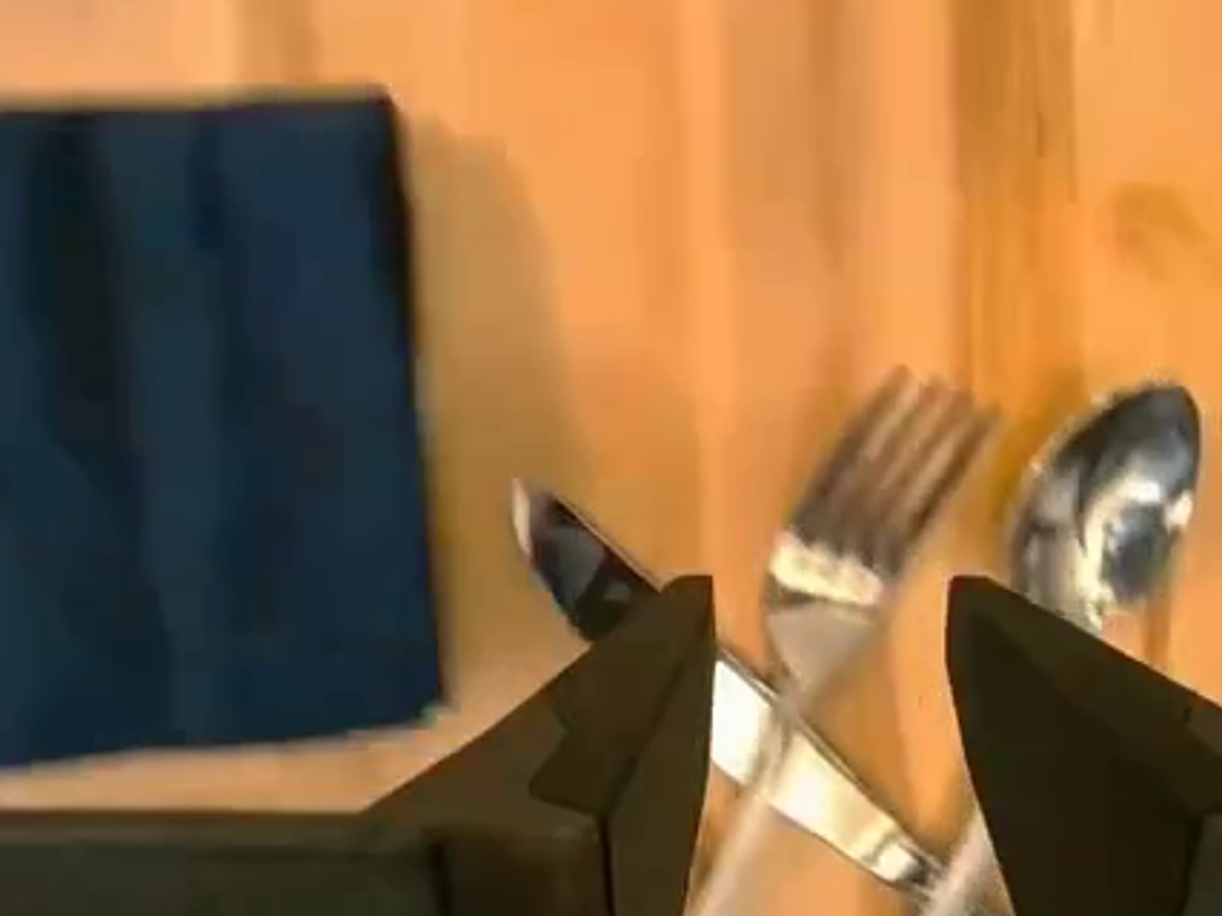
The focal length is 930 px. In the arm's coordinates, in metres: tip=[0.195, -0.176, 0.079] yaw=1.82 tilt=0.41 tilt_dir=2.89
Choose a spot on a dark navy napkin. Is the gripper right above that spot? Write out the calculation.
Dark navy napkin: at (127, 559)
Going straight down, the gripper lands at: (706, 546)
Offset right in the picture ≈ -0.110 m
Offset up in the picture ≈ 0.001 m
Picture right, in the arm's axes = (cos(yaw), sin(yaw)) = (cos(1.82), sin(1.82)) = (-0.247, 0.969)
Picture up, in the arm's axes = (-sin(yaw), cos(yaw)) = (-0.969, -0.247)
Move = offset right × picture right + offset up × picture up = -0.110 × (-0.247, 0.969) + 0.001 × (-0.969, -0.247) = (0.026, -0.107) m
Target = tip + move = (0.195, -0.176) + (0.026, -0.107) = (0.221, -0.283) m
Length of the move = √(0.026² + (-0.107)²) = 0.110 m
Lined up (within 0.02 m)? 0.110 ≥ 0.02, so no
